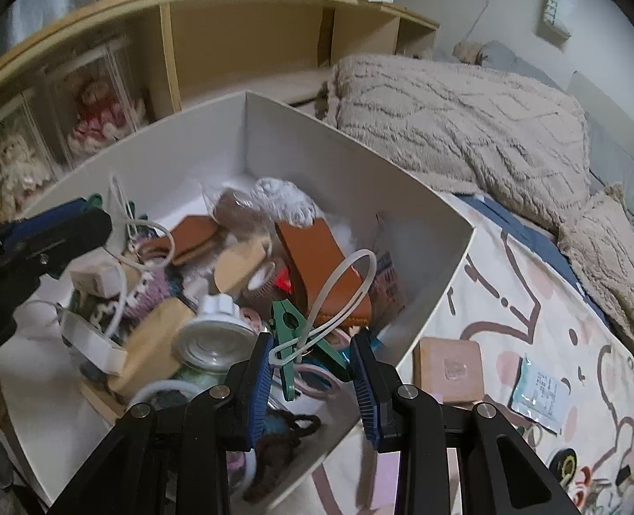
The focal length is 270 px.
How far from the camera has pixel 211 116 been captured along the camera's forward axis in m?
0.231

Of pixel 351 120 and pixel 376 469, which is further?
pixel 351 120

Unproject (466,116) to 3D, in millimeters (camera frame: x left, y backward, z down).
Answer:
(-261, -374, -251)

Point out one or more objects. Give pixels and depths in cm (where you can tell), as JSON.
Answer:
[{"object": "white box", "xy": [337, 134], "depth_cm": 20.9}, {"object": "tan square block", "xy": [450, 370], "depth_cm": 20.9}, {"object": "small packet", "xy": [540, 392]}, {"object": "patterned sheet", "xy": [520, 331], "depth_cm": 25.0}]

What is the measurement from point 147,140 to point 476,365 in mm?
373

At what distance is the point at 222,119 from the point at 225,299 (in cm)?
19.6

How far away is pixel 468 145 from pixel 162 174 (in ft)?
1.431

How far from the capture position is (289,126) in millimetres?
237

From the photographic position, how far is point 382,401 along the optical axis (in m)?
0.071

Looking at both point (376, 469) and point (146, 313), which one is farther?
point (146, 313)

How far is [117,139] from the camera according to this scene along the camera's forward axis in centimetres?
33.9

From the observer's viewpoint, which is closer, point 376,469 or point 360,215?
point 376,469

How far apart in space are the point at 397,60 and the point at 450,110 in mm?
173

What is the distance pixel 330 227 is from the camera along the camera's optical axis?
0.243 m

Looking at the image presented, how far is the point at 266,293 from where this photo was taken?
0.615ft

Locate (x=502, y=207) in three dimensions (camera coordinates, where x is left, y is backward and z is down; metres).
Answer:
(-0.324, -0.384, -0.091)

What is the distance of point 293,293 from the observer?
18.1 cm

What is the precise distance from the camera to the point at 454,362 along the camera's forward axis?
0.703ft
